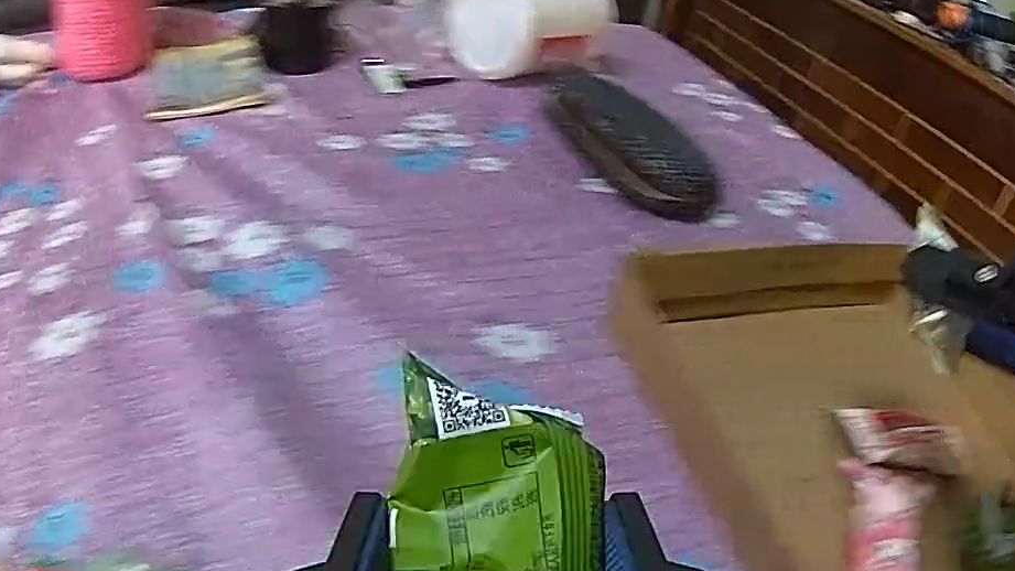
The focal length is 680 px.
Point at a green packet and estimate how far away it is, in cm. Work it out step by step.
Pixel: (498, 495)
Endpoints: (391, 517), (600, 505)
Size in the image = √((600 − 391)² + (517 − 505)²) = 209 px
Physical size ≈ 3.6 cm
Depth = focal length × physical size ÷ size in the image = 680 × 3.6 ÷ 209 = 11.7 cm
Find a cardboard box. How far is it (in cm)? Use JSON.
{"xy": [743, 345], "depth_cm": 30.0}
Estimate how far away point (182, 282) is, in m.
0.263
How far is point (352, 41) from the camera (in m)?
0.500
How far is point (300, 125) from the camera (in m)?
0.396
